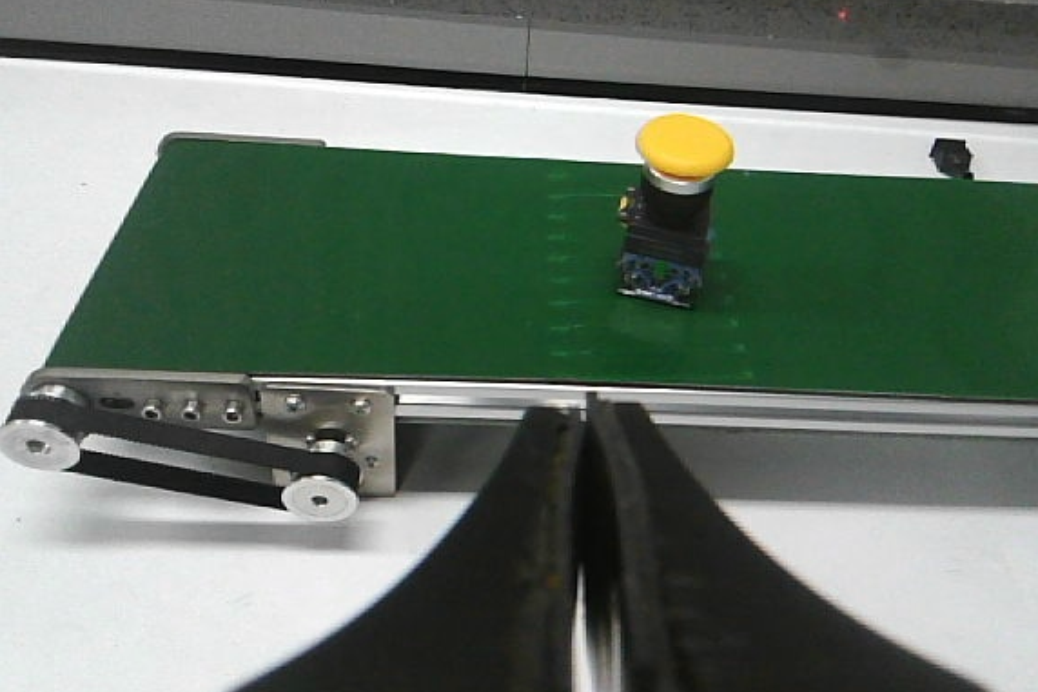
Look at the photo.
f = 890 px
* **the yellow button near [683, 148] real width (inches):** 1.4
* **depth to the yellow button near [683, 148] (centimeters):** 33.7
